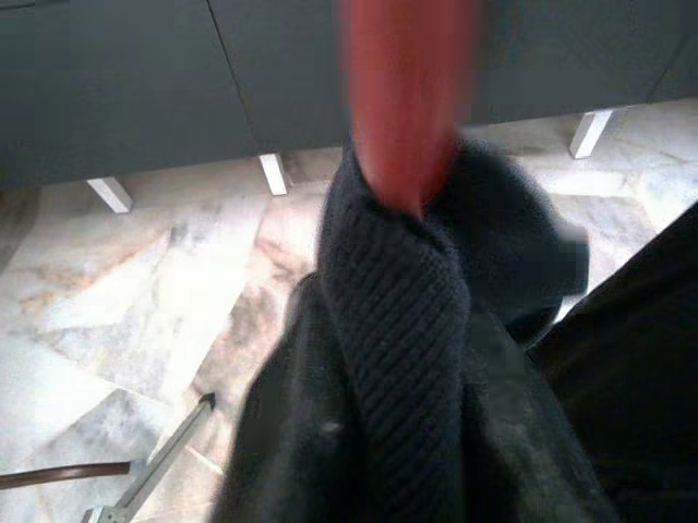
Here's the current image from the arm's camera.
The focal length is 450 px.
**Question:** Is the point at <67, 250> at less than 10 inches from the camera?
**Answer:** No

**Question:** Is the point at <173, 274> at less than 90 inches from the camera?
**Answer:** Yes

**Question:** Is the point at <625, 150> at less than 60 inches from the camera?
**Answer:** Yes

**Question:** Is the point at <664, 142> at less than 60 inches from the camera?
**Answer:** Yes

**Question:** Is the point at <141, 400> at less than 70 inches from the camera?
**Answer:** Yes

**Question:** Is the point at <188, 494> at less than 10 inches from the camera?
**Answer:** No

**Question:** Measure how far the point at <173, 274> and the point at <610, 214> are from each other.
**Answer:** Roughly 34.6 inches

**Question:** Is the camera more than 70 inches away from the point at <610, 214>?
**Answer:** No

